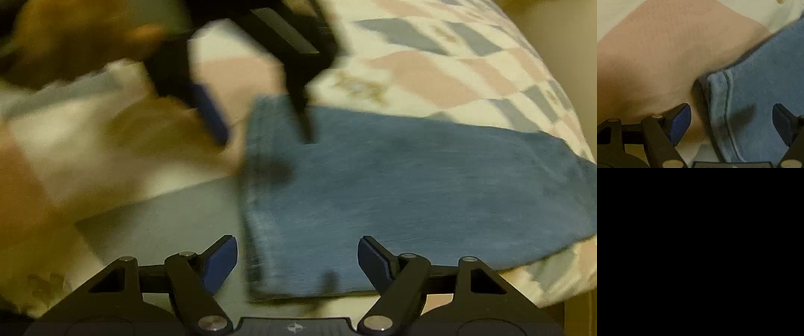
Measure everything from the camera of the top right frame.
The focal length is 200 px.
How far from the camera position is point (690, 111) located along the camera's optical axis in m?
0.137

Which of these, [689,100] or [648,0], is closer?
[648,0]

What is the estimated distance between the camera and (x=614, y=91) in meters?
0.122

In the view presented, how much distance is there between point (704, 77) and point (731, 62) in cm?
2.6

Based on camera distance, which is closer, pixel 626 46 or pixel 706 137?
pixel 626 46

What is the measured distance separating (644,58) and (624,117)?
4.2 cm

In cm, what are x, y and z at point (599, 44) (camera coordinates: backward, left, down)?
(-11.0, 6.2, -2.2)

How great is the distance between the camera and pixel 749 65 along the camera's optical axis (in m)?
0.165

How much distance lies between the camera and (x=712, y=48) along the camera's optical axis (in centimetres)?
14.8

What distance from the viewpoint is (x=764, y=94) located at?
0.585 feet

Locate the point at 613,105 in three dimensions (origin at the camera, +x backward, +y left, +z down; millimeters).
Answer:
(-123, 57, 15)

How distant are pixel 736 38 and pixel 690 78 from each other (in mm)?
49

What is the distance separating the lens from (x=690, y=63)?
141mm

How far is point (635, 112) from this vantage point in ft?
0.428

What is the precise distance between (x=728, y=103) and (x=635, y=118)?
0.072 m

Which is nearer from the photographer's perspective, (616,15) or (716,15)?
(616,15)

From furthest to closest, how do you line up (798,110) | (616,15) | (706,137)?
(798,110)
(706,137)
(616,15)

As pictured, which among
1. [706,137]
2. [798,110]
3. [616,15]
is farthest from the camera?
[798,110]

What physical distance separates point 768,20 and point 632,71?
0.126 metres

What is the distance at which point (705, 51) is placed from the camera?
0.478 ft

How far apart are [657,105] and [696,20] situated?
2.56 inches

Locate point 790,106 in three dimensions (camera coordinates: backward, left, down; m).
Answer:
(-0.201, -0.095, 0.026)

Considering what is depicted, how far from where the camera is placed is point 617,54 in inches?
4.57
